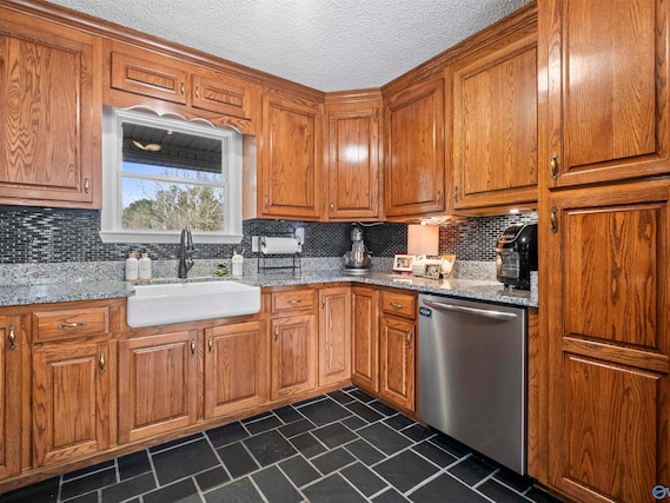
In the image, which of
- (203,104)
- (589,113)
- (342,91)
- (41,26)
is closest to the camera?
(589,113)

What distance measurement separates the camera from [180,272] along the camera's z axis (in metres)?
2.28

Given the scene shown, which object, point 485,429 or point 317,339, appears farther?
point 317,339

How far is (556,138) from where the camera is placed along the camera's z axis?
152 cm

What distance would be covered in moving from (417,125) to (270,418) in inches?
89.5

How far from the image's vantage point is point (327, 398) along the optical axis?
99.5 inches

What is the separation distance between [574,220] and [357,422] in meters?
1.66

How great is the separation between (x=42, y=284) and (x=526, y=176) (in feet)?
9.18

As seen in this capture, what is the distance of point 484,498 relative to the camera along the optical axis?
1.55 m

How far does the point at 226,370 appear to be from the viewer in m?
2.09

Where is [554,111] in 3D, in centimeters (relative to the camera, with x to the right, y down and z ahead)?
(95, -61, 152)

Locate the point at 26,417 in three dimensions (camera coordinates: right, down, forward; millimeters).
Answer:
(-1411, 759, 1514)

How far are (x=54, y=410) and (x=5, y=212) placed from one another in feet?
3.76

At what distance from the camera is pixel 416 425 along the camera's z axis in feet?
7.17

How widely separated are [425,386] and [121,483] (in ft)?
5.45

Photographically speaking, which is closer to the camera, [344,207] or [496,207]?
[496,207]

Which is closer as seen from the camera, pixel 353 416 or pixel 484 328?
pixel 484 328

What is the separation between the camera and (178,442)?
6.37 ft

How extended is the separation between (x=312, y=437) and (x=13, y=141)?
7.44 ft

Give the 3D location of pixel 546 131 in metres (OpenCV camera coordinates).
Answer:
(0.94, -0.54, 1.56)

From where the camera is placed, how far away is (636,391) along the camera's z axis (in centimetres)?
129

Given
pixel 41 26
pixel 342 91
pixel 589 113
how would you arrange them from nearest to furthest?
pixel 589 113, pixel 41 26, pixel 342 91

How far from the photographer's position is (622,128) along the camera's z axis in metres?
1.32
